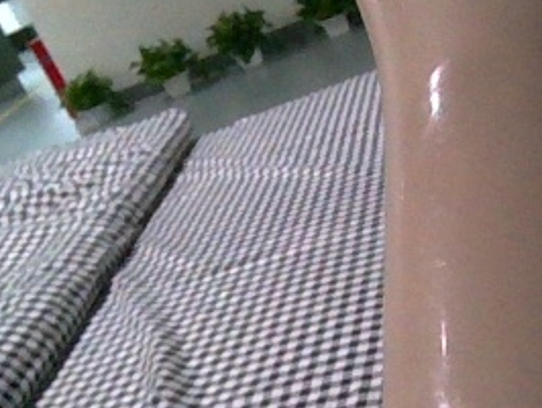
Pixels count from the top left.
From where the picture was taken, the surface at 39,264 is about 124.5 centimeters away.
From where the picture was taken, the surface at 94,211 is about 138.5 centimeters away.
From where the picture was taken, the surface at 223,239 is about 121.2 centimeters away.
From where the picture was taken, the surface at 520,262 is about 7.3 centimeters away.
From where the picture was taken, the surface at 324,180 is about 124.7 centimeters away.
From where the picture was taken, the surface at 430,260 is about 7.6 centimeters away.
